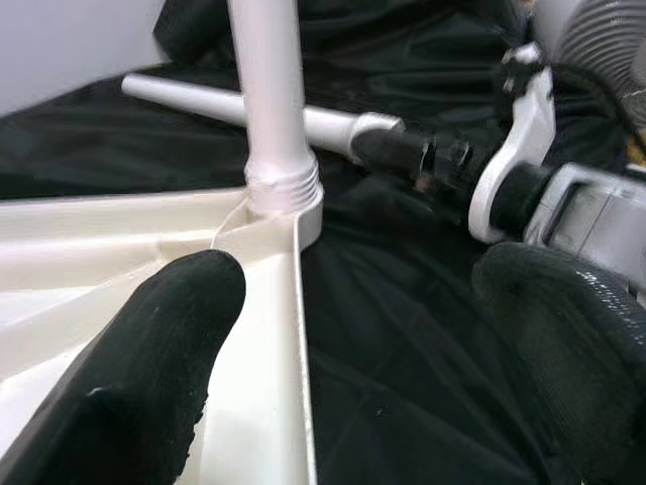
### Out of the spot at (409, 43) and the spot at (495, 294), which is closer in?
spot at (495, 294)

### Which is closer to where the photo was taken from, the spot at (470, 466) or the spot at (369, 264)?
spot at (470, 466)

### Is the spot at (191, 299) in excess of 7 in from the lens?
no

